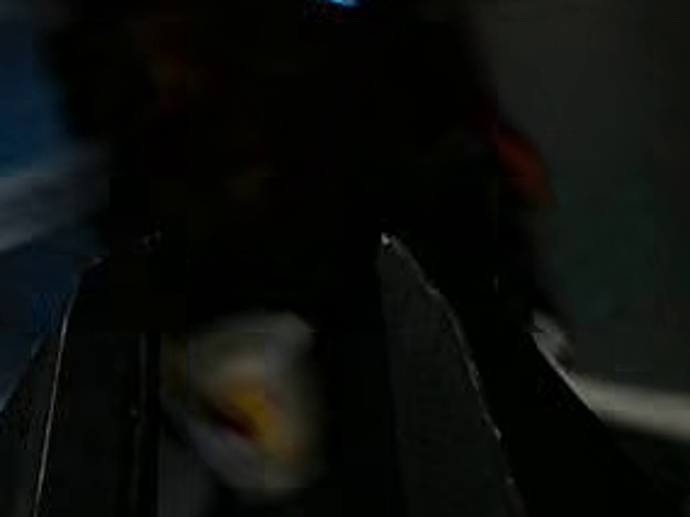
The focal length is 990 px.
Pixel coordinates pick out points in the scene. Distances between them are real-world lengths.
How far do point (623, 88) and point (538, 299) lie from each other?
0.169 meters

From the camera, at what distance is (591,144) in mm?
473

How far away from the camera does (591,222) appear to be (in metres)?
0.488

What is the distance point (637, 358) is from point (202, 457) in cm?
25.0

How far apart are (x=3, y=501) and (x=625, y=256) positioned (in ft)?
1.456

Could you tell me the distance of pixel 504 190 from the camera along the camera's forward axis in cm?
52.6

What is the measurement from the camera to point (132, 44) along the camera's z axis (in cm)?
70.4

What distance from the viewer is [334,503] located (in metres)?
0.562

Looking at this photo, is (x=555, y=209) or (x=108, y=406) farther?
(x=555, y=209)

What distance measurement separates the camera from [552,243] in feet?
1.669

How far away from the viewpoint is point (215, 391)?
0.569 m

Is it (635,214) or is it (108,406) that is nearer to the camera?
(108,406)

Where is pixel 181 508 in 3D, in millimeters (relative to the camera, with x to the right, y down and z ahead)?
(-91, 136, 551)

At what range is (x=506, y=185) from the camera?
0.521 metres

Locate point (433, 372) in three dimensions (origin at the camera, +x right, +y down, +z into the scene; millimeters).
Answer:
(7, 10, 90)

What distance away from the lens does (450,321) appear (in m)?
0.090

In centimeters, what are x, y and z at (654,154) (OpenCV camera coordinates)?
(13.9, -4.9, 46.7)

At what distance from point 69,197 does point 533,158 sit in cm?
23.3
